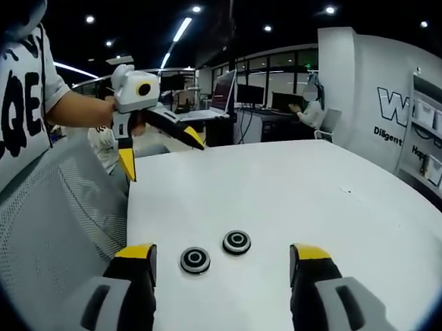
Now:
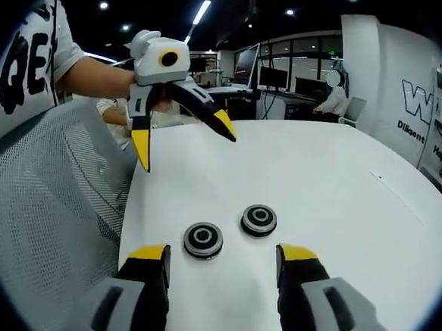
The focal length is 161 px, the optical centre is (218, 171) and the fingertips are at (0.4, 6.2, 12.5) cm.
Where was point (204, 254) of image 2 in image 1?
[196, 270]
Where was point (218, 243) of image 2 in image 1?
[207, 262]
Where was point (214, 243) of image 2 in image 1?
[203, 262]
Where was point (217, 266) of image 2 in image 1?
[207, 280]
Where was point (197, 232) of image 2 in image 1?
[190, 254]
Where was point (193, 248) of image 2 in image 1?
[188, 267]
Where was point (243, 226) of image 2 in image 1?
[225, 248]
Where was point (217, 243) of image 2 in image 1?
[206, 262]
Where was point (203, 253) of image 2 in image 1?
[196, 270]
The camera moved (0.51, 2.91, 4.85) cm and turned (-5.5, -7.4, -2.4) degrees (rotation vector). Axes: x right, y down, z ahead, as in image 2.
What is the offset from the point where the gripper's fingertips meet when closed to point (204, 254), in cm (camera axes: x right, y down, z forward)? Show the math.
In image 1: (196, 270)
Lens distortion: too large to triangulate
Estimated depth ≈ 14.2 cm
Right of the camera ≈ -1.4 cm
Down from the camera ≈ 8.2 cm
From the fingertips = (right, down, depth) - fingertips = (-1.4, 8.2, 14.2) - (0.4, 6.2, 12.5) = (-1.8, 2.0, 1.7) cm
Between the fingers? no
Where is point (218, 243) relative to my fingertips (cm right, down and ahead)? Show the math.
In image 1: (207, 262)
Lens distortion: too large to triangulate
Estimated depth ≈ 15.1 cm
Right of the camera ≈ 0.0 cm
Down from the camera ≈ 7.3 cm
From the fingertips = (right, down, depth) - fingertips = (0.0, 7.3, 15.1) - (0.4, 6.2, 12.5) = (-0.4, 1.1, 2.6) cm
Between the fingers? no
